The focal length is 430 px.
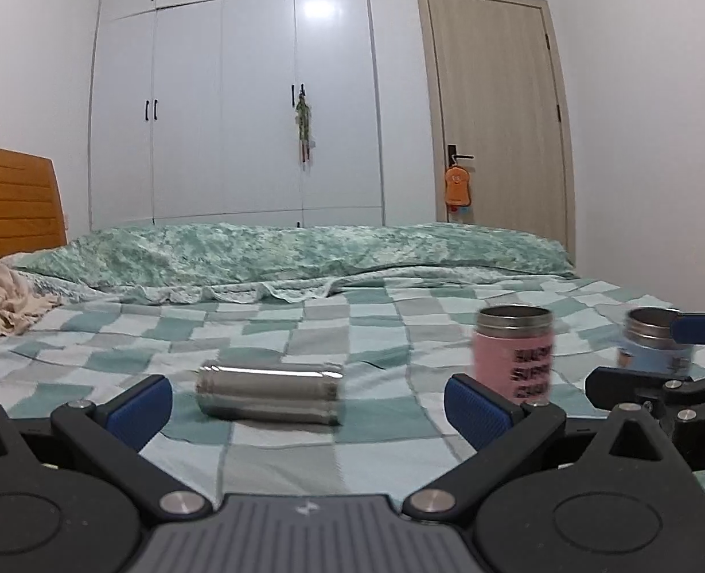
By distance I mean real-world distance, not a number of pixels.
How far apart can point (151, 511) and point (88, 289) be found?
46.25 inches

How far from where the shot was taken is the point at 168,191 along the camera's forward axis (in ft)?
7.174

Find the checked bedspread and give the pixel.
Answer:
(369, 308)

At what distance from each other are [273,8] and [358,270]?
187.0cm

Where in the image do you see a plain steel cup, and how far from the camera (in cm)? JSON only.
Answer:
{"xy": [269, 392], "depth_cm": 40.9}

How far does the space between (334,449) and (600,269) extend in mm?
2393

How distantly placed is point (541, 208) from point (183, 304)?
2.157 m

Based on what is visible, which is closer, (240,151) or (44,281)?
(44,281)

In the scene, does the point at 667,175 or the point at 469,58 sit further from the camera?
the point at 469,58

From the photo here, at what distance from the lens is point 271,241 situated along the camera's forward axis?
4.082 feet

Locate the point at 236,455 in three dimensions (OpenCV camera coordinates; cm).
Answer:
(-9.7, 14.7, 34.2)

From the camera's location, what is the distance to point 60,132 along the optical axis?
1.780 m

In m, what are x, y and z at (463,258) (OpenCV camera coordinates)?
(0.304, -0.075, 1.146)

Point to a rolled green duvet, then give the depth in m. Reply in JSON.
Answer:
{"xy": [311, 251], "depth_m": 1.187}

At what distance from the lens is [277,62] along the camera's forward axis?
2128 millimetres

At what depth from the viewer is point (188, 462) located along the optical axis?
1.032ft

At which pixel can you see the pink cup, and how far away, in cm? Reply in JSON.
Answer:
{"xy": [515, 351], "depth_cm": 36.5}

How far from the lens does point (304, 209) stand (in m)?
2.265

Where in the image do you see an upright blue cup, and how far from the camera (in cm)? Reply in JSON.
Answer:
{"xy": [654, 346], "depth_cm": 30.7}

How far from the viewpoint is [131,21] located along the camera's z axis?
6.534 feet

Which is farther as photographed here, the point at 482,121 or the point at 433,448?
the point at 482,121

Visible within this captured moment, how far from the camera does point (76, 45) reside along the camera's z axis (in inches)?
70.83
